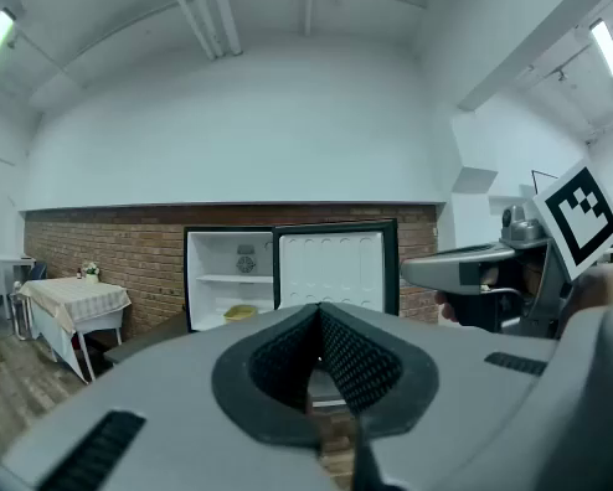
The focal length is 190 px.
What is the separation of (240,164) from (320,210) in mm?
641

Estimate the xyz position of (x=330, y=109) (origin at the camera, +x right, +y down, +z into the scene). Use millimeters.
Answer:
(176, -999, 1153)

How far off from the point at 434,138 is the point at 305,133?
1.071 metres

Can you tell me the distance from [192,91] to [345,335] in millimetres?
1949

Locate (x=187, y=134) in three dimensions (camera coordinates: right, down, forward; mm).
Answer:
(-916, -811, 1132)

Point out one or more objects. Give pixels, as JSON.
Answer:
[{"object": "container", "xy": [242, 314]}]

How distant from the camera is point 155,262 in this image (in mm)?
1288

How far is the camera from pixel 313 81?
1.144m

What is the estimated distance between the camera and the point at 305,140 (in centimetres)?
115.4

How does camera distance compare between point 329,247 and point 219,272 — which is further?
point 219,272

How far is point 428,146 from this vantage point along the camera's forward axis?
3.886 feet

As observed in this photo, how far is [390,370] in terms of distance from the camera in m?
0.062

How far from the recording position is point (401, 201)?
1.191 meters

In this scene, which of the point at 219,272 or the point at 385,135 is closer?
the point at 219,272

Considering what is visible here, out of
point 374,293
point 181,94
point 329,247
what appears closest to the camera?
point 374,293

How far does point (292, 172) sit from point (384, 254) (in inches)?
34.98

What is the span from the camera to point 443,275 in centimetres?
15.0

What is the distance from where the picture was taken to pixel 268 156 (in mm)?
1152
